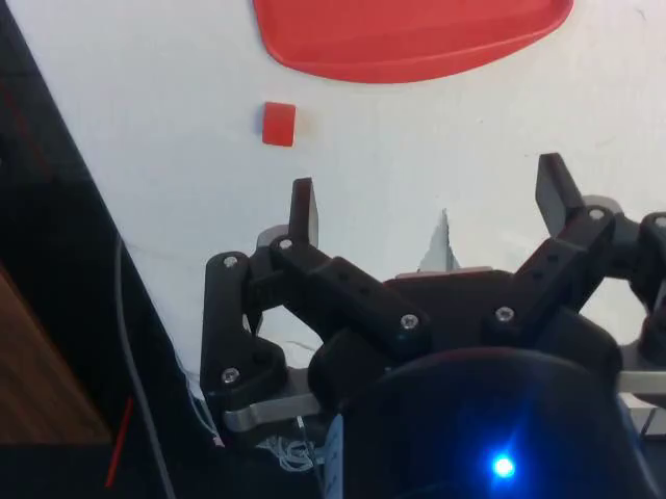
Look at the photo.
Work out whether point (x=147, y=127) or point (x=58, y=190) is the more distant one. Point (x=58, y=190)
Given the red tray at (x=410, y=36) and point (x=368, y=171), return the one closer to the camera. The red tray at (x=410, y=36)
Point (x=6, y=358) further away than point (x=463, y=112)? Yes
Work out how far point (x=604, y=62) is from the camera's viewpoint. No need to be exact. 57 cm
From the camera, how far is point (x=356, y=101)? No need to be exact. 60 cm
